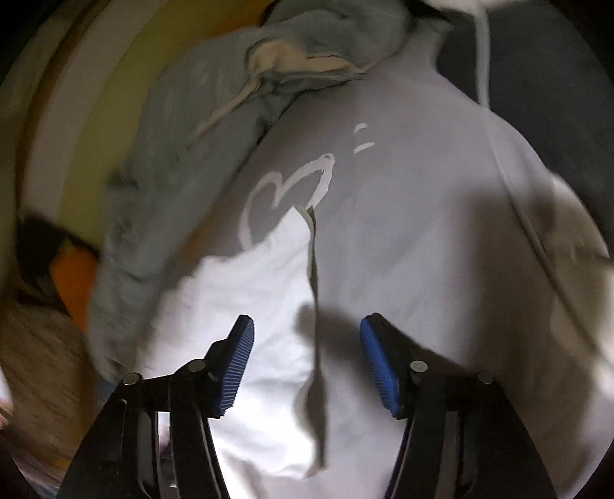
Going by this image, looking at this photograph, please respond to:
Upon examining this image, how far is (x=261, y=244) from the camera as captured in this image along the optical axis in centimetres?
20.4

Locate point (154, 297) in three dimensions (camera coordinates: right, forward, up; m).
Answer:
(-0.398, 0.518, -0.100)

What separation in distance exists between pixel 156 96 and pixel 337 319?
0.768 meters

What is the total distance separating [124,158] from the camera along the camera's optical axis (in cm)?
69.0

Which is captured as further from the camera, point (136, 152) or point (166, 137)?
point (136, 152)

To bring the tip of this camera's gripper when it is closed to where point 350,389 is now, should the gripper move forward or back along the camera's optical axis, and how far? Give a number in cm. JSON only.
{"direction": "back", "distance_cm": 2.5}

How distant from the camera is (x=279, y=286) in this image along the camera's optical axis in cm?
17.1

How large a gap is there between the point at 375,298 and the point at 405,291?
0.053 ft

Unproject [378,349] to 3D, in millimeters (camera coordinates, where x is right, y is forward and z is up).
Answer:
(28, 85, -36)

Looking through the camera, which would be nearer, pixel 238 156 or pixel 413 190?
pixel 413 190

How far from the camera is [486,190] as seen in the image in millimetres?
81

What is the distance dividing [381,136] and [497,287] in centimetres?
12.0

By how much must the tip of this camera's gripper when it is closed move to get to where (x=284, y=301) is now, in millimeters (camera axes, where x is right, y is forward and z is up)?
(-16, 33, 7)

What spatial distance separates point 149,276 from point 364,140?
0.542 meters

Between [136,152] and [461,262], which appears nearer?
[461,262]

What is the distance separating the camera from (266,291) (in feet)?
0.590

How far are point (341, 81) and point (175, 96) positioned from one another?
1.557ft

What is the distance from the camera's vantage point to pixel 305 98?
275mm

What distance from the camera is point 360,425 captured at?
92 mm

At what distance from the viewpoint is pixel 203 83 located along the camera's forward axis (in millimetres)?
342

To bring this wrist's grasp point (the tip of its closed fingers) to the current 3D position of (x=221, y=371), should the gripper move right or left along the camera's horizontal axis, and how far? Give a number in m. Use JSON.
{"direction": "left", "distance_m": 0.033}

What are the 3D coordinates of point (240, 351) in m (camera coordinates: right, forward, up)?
(-0.029, 0.097, -0.041)

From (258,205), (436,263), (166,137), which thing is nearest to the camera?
(436,263)

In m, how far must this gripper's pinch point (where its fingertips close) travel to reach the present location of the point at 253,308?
0.070

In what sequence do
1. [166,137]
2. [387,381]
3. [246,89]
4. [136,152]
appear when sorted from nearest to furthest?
[387,381] < [246,89] < [166,137] < [136,152]

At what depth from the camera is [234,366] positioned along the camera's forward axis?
0.087 metres

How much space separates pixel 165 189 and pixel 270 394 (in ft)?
1.379
